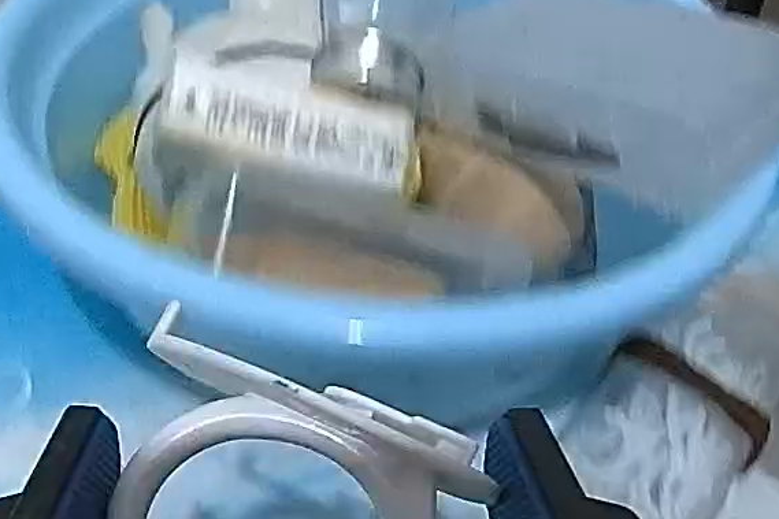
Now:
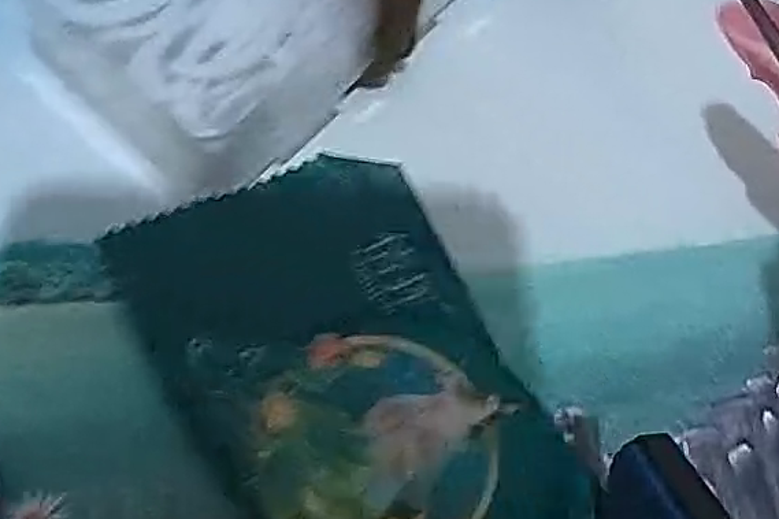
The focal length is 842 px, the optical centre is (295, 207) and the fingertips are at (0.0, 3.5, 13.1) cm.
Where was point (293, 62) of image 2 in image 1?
[713, 483]
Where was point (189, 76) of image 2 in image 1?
[669, 502]
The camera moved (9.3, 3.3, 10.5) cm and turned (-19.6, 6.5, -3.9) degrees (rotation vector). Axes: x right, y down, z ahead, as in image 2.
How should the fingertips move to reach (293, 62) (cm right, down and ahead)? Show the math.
In image 1: (713, 483)
Lens distortion: too large to triangulate
Depth by eye ~ 13.5 cm
Right of the camera = (x - centre x) * depth / focal length = (293 - 295) * 13.5 / 842 = 0.0 cm
Down from the camera = (y - centre y) * depth / focal length = (62 - 207) * 13.5 / 842 = -2.3 cm
Offset = (right, down, depth) - fingertips = (0.0, -2.3, 13.5) - (0.0, 3.5, 13.1) = (0.0, -5.8, 0.4) cm
Would the fingertips close on that exact spot? no
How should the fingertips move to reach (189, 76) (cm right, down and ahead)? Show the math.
In image 1: (669, 502)
Lens distortion: too large to triangulate
Depth by eye ~ 13.3 cm
Right of the camera = (x - centre x) * depth / focal length = (189 - 295) * 13.3 / 842 = -1.7 cm
Down from the camera = (y - centre y) * depth / focal length = (76 - 207) * 13.3 / 842 = -2.1 cm
Offset = (right, down, depth) - fingertips = (-1.7, -2.1, 13.3) - (0.0, 3.5, 13.1) = (-1.7, -5.6, 0.2) cm
Would the fingertips close on that exact spot? no
